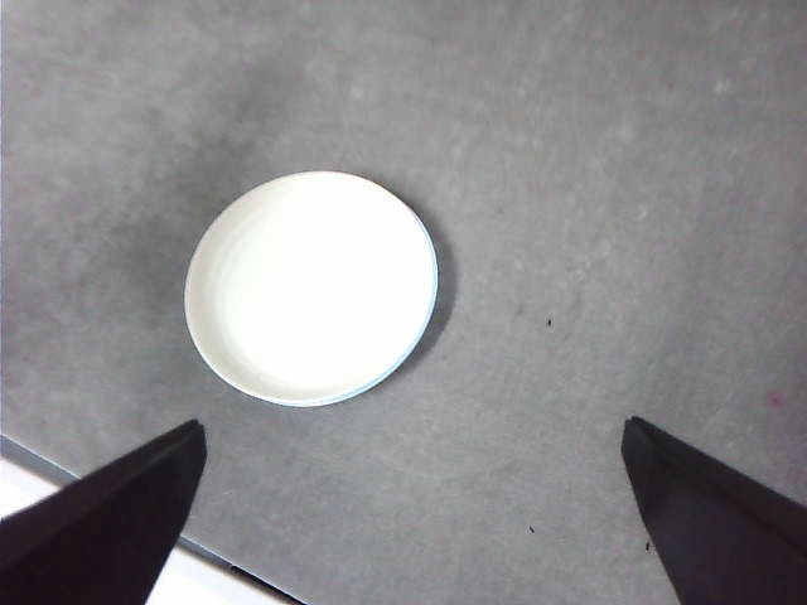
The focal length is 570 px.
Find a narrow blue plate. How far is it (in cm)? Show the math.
Location: (419, 328)
Endpoints: (184, 289), (436, 289)
Span in the image = 436 - 184 = 252 px
Real span: about 21.0 cm
Distance = focal length * real span / span in the image = 570 * 21.0 / 252 = 47.5 cm
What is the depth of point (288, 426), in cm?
45.0
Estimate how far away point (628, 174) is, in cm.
47.5
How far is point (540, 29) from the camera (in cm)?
54.8
